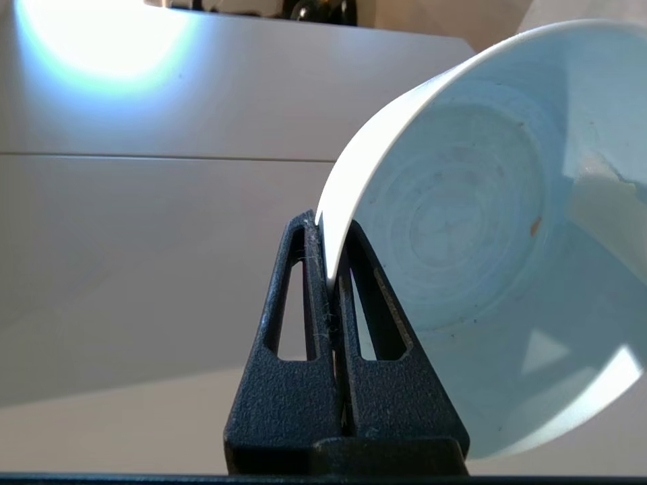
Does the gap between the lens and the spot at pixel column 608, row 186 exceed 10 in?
No
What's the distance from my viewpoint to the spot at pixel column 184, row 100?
About 20.2 in
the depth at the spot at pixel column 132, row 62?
About 21.6 in
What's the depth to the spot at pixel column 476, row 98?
About 6.4 in
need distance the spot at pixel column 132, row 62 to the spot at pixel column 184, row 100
About 4.2 in
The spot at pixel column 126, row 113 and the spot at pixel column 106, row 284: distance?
About 9.3 in
